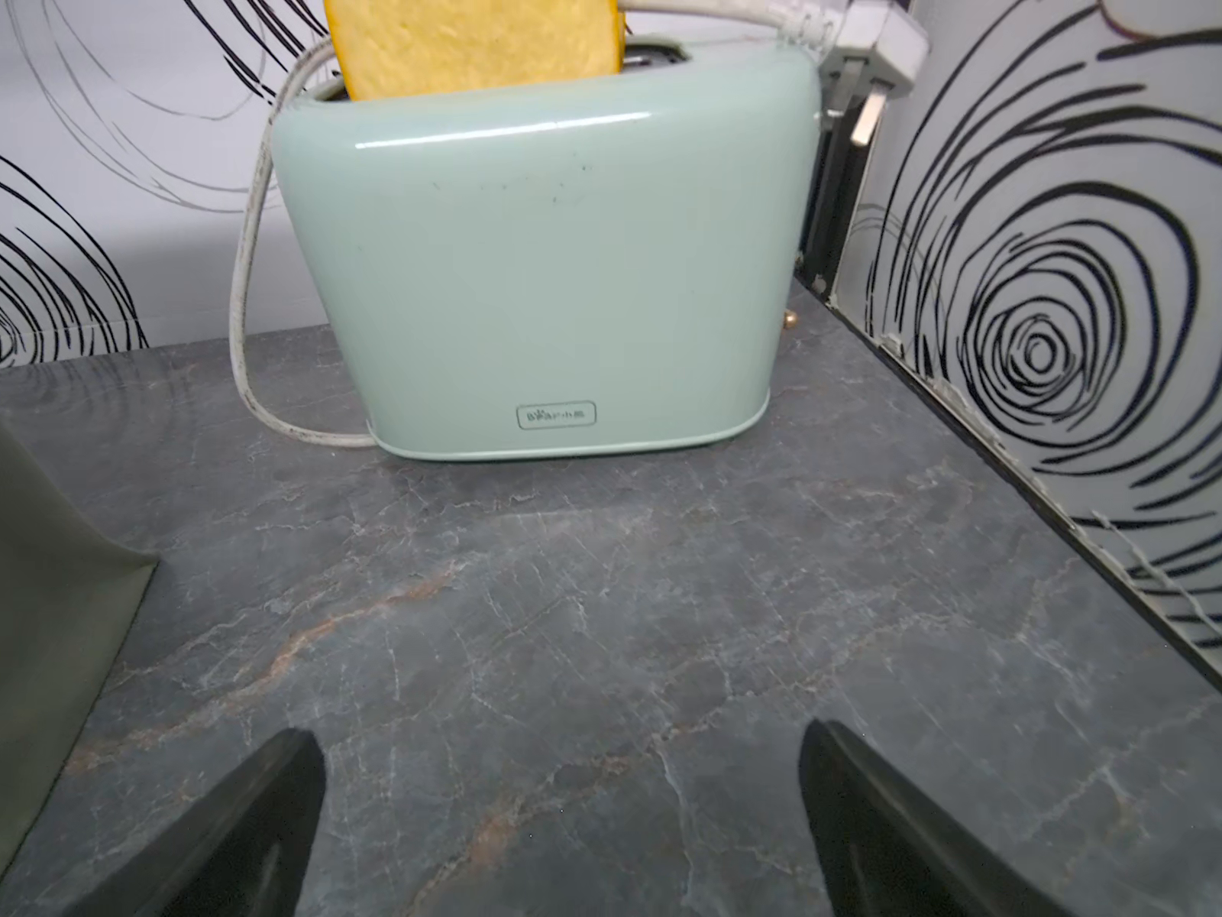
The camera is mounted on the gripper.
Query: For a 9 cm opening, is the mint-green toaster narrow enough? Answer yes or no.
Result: No.
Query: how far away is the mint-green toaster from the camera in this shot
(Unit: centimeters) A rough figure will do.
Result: Roughly 20 cm.
